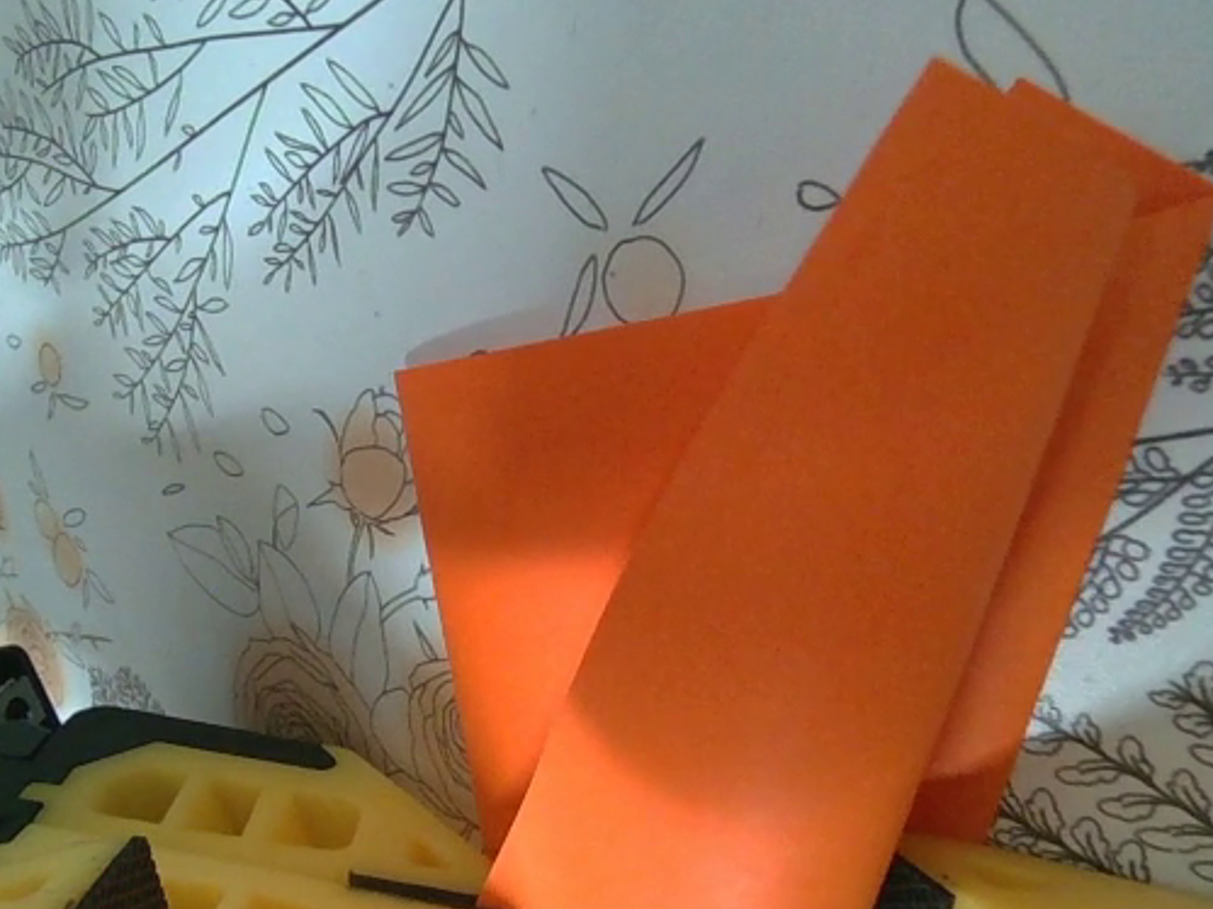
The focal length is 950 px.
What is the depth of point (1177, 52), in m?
0.062
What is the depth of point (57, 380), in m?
0.180
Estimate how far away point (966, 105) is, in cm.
6.7
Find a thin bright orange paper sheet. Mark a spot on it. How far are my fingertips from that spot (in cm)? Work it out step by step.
Where the fingertips would meet: at (510, 876), depth ≈ 9.3 cm
Thin bright orange paper sheet: at (764, 545), depth ≈ 7.5 cm
Forward = object depth - fingertip depth = 7.5 - 9.3 = -1.8 cm
Right of the fingertips ≈ 2.0 cm
Down from the fingertips ≈ -3.3 cm
Total distance = √(forward² + right² + down²) = √((-1.8)² + 2.0² + (-3.3)²) = 4.3 cm
